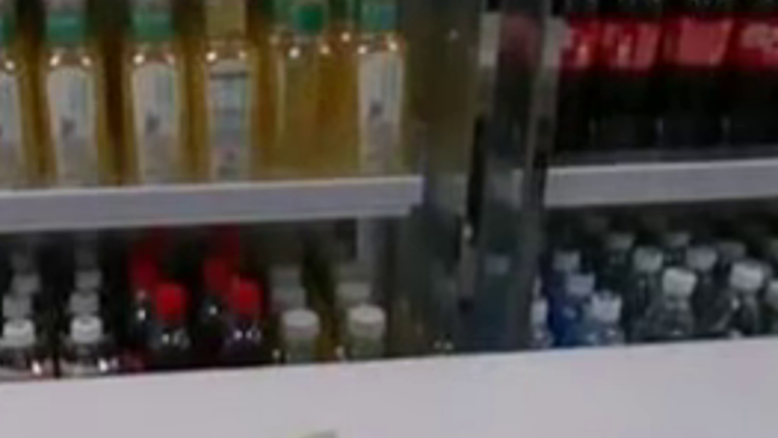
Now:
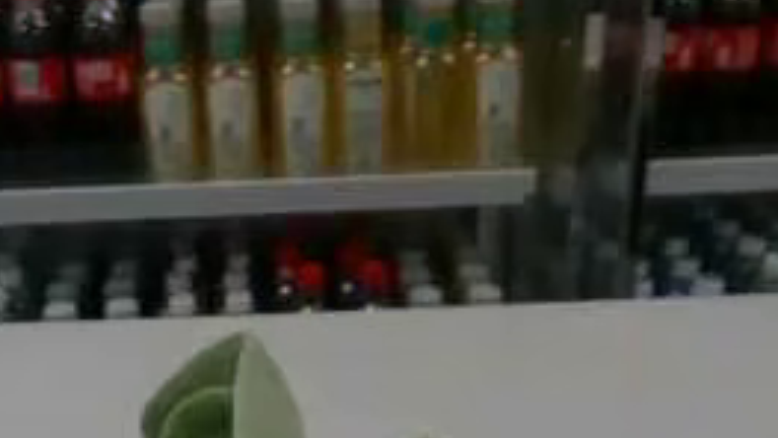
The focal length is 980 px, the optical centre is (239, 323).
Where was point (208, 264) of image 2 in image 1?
[53, 284]
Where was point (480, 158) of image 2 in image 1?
[360, 163]
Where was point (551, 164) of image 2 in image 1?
[439, 171]
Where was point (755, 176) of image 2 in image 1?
[655, 185]
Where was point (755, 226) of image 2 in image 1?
[650, 238]
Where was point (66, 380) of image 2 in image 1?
out of view
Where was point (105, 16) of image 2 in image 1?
out of view
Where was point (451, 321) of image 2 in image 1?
[339, 393]
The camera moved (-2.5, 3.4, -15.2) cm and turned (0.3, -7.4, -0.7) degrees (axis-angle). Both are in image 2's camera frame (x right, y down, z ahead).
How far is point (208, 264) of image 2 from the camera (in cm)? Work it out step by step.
In image 1: (53, 284)
Lens distortion: small
With the camera's turn undone = (53, 284) rotated by (-0.3, 7.4, 0.7) degrees = (182, 288)
Disparity in x = 182 - 208 = -26 px
Pixels from centre = 182 - 239 = -57 px
Depth = (focal length · move right - pixels from centre · move ahead) / disparity = (980 · (-2.5) - (-57) · (-15.2)) / (-26) = (-2450 - 866.4) / (-26) = -3316.4 / (-26) = 127.6 cm
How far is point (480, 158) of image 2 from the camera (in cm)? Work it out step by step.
In image 1: (360, 163)
Lens distortion: small
With the camera's turn undone = (360, 163) rotated by (-0.3, 7.4, 0.7) degrees = (493, 167)
Disparity in x = 493 - 480 = 13 px
Pixels from centre = 493 - 239 = 254 px
Depth = (focal length · move right - pixels from centre · move ahead) / disparity = (980 · (-2.5) - 254 · (-15.2)) / 13 = (-2450 - (-3860.8)) / 13 = 1410.8 / 13 = 108.5 cm
